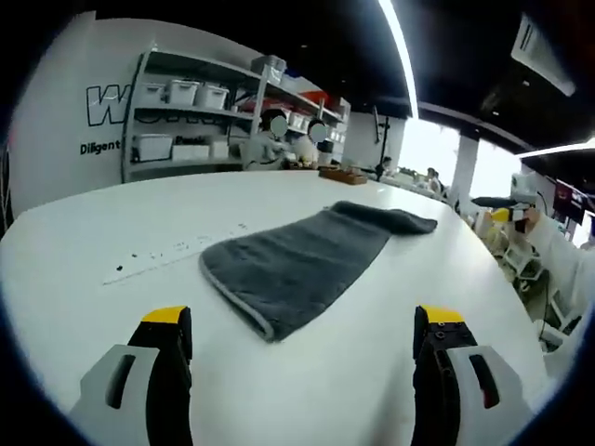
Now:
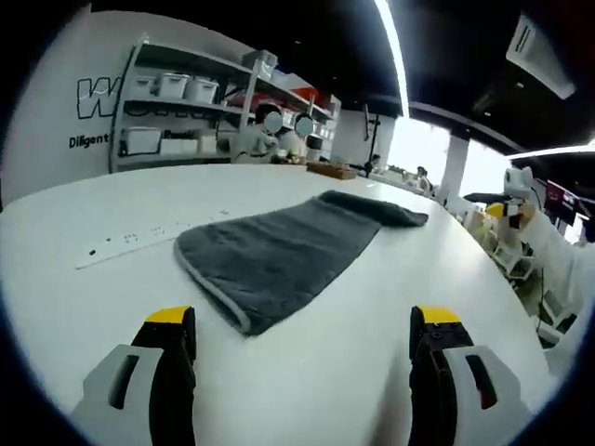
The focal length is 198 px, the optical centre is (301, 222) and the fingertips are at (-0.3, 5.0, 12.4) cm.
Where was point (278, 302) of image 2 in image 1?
[295, 312]
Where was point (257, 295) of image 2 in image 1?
[276, 306]
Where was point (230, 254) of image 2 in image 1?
[252, 269]
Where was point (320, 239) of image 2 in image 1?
[331, 251]
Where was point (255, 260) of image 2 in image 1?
[272, 273]
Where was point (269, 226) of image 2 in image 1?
[284, 239]
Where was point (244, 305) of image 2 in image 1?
[269, 316]
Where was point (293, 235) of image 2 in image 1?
[306, 248]
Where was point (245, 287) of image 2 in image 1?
[266, 299]
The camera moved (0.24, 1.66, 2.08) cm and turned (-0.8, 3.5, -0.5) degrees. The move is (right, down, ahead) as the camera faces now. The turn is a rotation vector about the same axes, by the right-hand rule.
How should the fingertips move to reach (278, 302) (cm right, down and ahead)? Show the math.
Match in image 1: (295, 312)
Lens distortion: small
Without the rotation = (295, 312) rotated by (0.8, -3.5, 0.5) degrees = (282, 309)
Shift in y = 309 - 302 = 7 px, too small to triangulate
Depth by eye ≈ 14.9 cm
Right of the camera ≈ -1.8 cm
Down from the camera ≈ 6.4 cm
From the fingertips = (right, down, depth) - fingertips = (-1.8, 6.4, 14.9) - (-0.3, 5.0, 12.4) = (-1.5, 1.4, 2.5) cm
Would closing now pinch that exact spot? no
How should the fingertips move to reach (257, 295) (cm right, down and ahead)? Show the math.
Match in image 1: (276, 306)
Lens distortion: small
Without the rotation = (276, 306) rotated by (0.8, -3.5, 0.5) degrees = (263, 303)
Shift in y = 303 - 295 = 8 px, too small to triangulate
Depth by eye ≈ 15.1 cm
Right of the camera ≈ -3.6 cm
Down from the camera ≈ 6.0 cm
From the fingertips = (right, down, depth) - fingertips = (-3.6, 6.0, 15.1) - (-0.3, 5.0, 12.4) = (-3.3, 1.0, 2.7) cm
Would closing now pinch that exact spot? no
